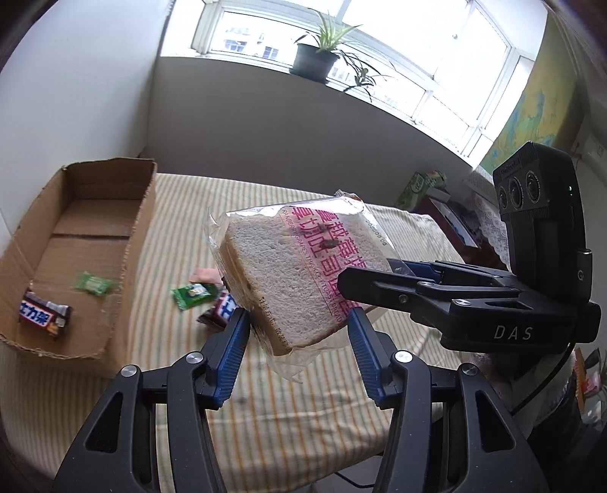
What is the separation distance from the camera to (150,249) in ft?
0.764

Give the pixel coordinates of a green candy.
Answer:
[93, 284]

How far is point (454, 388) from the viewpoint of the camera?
5.9cm

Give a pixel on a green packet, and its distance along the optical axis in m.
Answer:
(191, 296), 0.212 m

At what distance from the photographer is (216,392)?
0.063 metres

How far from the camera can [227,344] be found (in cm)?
8.3

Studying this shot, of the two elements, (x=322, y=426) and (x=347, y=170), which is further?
(x=347, y=170)

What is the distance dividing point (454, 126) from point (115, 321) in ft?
7.675

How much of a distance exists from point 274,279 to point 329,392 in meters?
0.147

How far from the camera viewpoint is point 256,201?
1.178ft

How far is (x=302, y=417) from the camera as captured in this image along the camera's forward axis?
0.554 feet

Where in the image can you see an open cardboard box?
[99, 212]

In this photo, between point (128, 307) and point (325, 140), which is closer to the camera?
point (128, 307)

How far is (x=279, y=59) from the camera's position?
1038 millimetres

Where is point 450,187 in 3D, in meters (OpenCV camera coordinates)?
(0.806, -0.347, 1.023)

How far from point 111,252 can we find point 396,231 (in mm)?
483

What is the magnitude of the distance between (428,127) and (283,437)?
6.876 ft

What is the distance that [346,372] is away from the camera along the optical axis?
0.702ft

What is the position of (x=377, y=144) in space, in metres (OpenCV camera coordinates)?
(0.305, -0.422, 0.805)

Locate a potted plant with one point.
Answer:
(314, 57)

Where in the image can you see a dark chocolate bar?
(43, 316)

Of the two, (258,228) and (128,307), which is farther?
(128,307)
